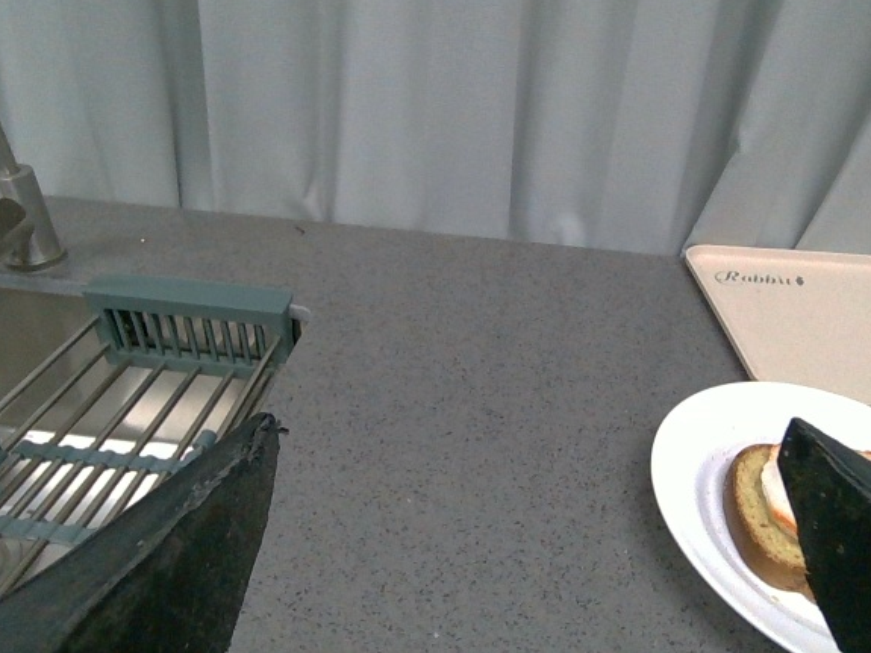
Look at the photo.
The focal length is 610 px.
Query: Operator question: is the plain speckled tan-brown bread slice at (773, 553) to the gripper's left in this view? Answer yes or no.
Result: No.
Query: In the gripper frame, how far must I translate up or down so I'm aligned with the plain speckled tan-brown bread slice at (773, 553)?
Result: Down: 8.7in.
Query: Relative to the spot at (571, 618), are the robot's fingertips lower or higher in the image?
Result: Higher.
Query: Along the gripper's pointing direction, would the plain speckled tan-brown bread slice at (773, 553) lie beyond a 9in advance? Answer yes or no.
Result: No.
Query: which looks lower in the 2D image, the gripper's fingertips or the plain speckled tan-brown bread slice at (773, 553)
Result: The plain speckled tan-brown bread slice at (773, 553).
